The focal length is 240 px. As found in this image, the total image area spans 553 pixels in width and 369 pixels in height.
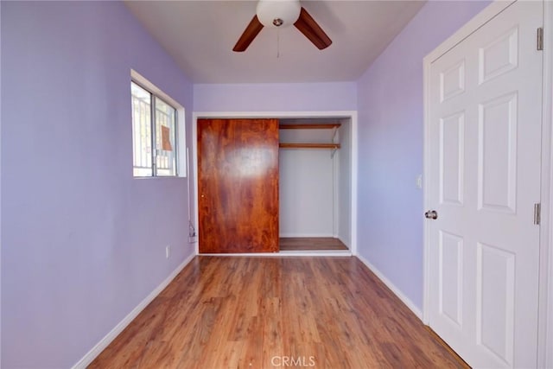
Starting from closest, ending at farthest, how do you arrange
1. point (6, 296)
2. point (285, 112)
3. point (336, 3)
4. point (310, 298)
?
point (6, 296)
point (336, 3)
point (310, 298)
point (285, 112)

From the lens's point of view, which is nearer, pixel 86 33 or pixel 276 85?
pixel 86 33

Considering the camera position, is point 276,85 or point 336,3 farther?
point 276,85

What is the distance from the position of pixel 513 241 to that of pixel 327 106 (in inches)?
113

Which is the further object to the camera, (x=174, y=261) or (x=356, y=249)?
(x=356, y=249)

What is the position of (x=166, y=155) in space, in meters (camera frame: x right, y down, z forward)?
(-1.36, -0.35, 3.02)

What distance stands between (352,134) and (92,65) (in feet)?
10.2

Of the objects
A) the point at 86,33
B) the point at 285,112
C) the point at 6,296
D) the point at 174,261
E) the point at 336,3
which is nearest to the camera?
the point at 6,296

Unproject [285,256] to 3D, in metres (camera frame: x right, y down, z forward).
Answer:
(0.14, 1.09, 3.72)

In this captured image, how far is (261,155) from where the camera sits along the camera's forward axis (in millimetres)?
3730

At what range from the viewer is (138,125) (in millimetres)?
2375

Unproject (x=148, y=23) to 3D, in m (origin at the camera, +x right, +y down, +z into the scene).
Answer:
(-1.15, -1.44, 2.20)

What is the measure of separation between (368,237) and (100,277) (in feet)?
9.52

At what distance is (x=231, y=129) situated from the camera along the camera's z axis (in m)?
3.70

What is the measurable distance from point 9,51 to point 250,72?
8.01 feet

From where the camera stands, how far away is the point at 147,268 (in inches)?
90.8

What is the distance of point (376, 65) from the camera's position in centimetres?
295

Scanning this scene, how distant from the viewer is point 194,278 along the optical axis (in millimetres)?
2865

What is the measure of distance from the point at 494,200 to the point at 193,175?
133 inches

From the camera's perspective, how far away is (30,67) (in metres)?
1.19

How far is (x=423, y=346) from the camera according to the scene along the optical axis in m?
1.71

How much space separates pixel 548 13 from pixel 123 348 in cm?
298

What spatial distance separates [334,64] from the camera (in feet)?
9.95
